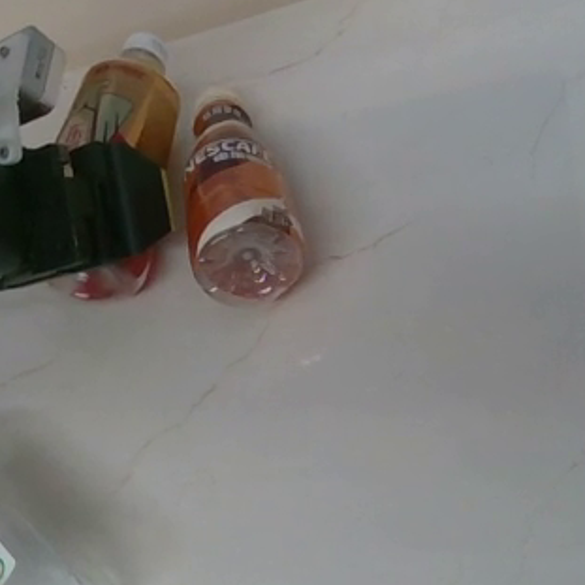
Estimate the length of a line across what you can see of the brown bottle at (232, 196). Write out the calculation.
True size: about 5.3 cm
Edges: (186, 202), (289, 189)
Apparent size = sqrt((289 - 186)^2 + (202 - 189)^2) = 104 px
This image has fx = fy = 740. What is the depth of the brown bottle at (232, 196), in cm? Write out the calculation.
Distance = focal length * true size / apparent size = 740 * 5.3 / 104 = 37.7 cm
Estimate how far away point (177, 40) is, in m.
0.561
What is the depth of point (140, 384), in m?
0.413
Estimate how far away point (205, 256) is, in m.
0.358
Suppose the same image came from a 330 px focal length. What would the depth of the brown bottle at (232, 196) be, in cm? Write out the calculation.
Distance = focal length * true size / apparent size = 330 * 5.3 / 104 = 16.8 cm
